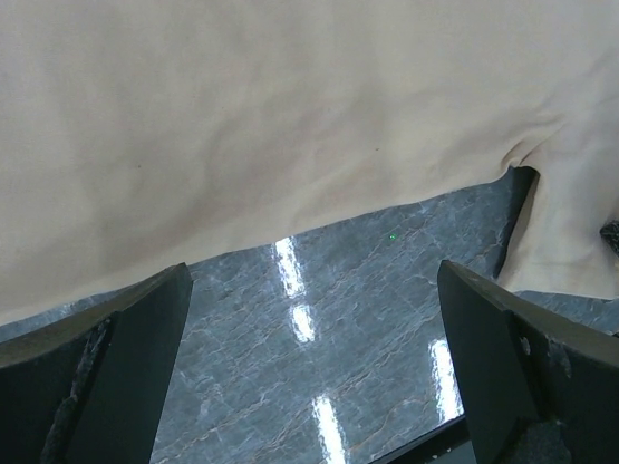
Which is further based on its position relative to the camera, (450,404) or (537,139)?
(450,404)

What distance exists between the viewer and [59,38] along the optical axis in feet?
0.581

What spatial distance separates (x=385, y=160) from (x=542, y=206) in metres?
0.126

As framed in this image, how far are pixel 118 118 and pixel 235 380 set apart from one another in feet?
0.477

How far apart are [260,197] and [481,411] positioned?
143 millimetres

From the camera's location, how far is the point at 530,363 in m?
0.086

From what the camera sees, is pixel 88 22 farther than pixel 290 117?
No

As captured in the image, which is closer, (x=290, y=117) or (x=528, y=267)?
(x=290, y=117)

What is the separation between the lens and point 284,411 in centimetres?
25.4

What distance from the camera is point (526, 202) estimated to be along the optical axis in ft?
0.942

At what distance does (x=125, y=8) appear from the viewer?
0.183 metres

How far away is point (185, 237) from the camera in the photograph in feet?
0.692

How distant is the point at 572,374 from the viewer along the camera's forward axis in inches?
2.80

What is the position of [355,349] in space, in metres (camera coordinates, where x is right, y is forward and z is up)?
(0.027, 0.262, -0.070)

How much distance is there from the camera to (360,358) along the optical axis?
10.46 inches

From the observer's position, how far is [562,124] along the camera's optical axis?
0.284 m

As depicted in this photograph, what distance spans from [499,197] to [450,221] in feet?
0.133

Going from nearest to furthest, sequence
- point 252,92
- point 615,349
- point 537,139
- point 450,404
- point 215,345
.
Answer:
point 615,349 → point 252,92 → point 215,345 → point 537,139 → point 450,404

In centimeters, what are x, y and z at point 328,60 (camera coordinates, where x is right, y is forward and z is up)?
(1.0, 21.9, 8.7)

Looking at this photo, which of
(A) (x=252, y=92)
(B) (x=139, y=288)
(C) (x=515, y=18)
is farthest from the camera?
(C) (x=515, y=18)

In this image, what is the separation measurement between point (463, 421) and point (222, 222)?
0.226m

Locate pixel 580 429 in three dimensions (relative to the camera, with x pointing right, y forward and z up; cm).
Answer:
(4.4, 6.9, -3.2)

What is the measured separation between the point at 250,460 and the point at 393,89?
0.223m
